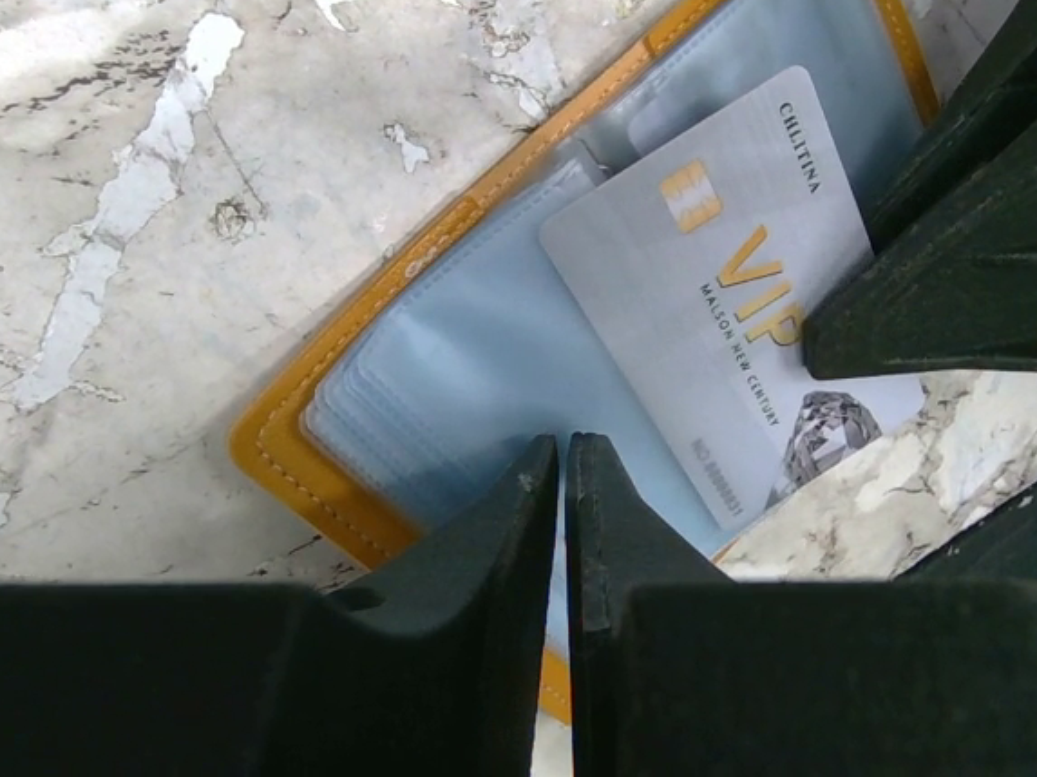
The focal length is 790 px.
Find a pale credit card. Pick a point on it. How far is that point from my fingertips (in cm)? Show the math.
Where the fingertips would meet: pixel (562, 450), depth ~ 14.9 cm
Pale credit card: pixel (713, 241), depth ~ 14.6 cm
Ahead = object depth - fingertip depth = 14.6 - 14.9 = -0.3 cm
Right of the fingertips ~ 2.8 cm
Down from the fingertips ~ -3.9 cm
Total distance = sqrt(ahead**2 + right**2 + down**2) = sqrt((-0.3)**2 + 2.8**2 + (-3.9)**2) = 4.8 cm
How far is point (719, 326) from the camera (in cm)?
15.3
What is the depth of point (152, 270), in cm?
11.6
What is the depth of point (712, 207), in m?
0.14
